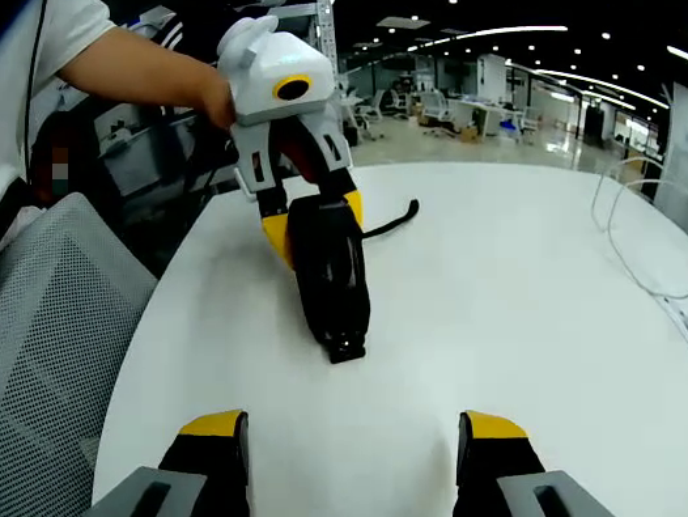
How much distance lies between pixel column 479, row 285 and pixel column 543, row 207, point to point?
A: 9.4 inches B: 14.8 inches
A: 9.4 inches
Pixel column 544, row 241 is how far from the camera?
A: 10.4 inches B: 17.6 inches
A: 10.4 inches
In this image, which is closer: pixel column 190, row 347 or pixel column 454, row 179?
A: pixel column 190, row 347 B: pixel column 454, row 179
A: pixel column 190, row 347
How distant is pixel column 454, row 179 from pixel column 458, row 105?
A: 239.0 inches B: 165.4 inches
B: 165.4 inches
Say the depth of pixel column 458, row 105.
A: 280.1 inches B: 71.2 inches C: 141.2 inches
C: 141.2 inches
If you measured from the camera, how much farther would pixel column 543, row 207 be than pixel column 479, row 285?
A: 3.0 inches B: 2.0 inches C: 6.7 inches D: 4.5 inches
D: 4.5 inches
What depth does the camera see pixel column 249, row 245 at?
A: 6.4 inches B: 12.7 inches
B: 12.7 inches
